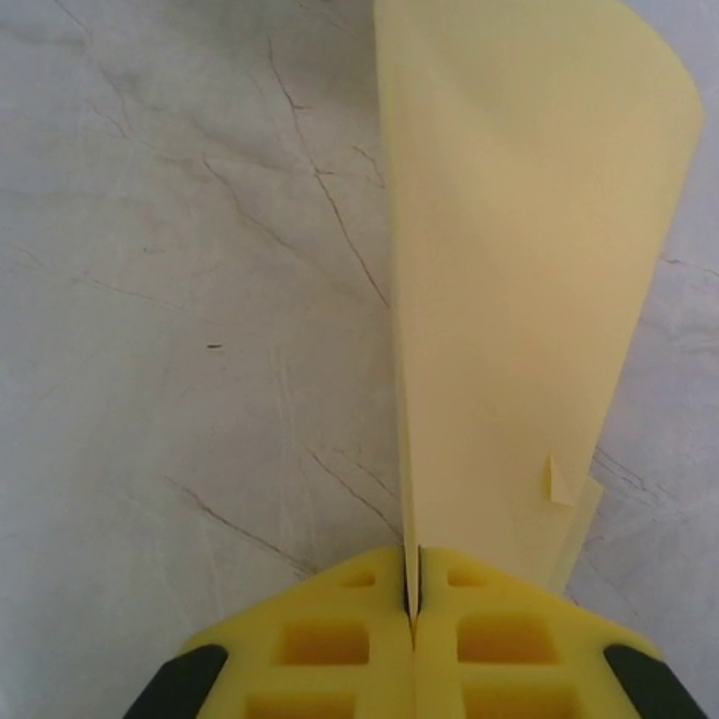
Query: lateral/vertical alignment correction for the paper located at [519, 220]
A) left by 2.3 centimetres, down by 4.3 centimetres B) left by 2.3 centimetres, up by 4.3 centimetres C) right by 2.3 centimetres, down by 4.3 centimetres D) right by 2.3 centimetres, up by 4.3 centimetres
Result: D
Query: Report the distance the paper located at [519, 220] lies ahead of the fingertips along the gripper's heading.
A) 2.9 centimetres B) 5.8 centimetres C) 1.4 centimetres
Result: B
